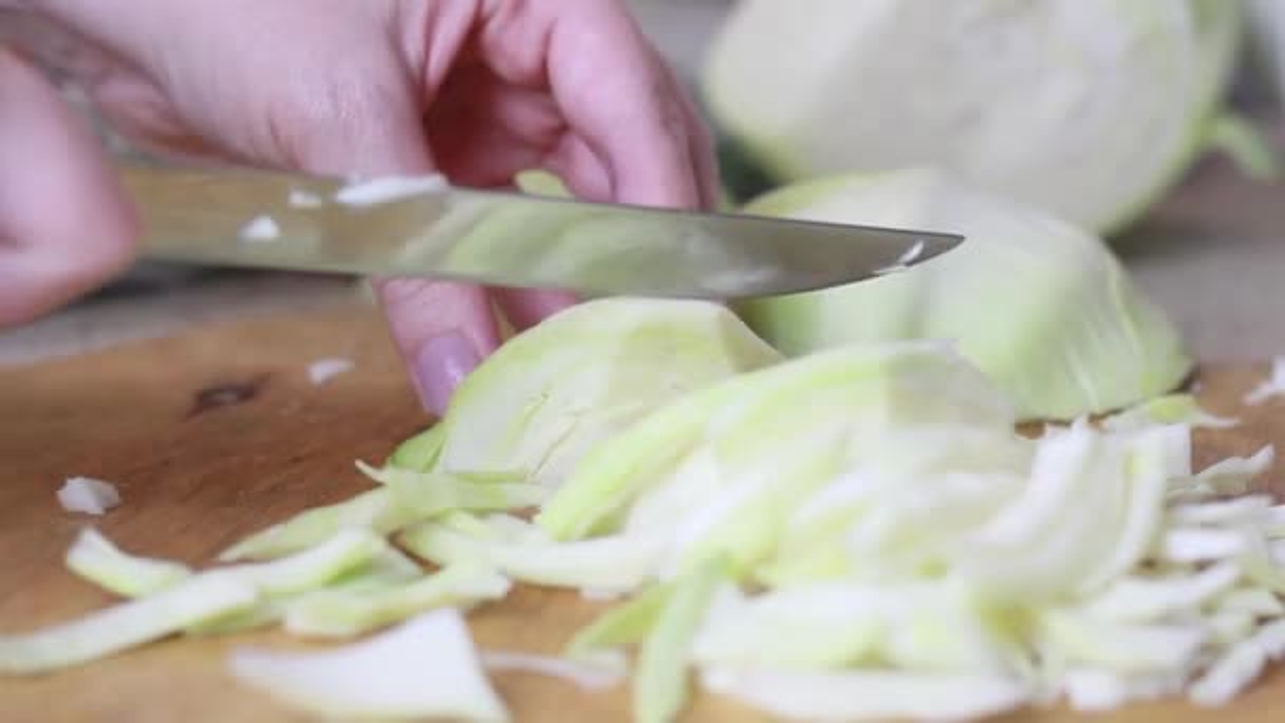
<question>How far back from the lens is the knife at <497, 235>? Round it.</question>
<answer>52 cm</answer>
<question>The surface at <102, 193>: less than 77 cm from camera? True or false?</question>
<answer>true</answer>
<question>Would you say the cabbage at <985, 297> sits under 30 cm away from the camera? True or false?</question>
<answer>false</answer>
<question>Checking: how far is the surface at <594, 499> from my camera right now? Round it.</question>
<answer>50 cm</answer>
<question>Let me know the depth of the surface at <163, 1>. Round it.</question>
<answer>58 cm</answer>
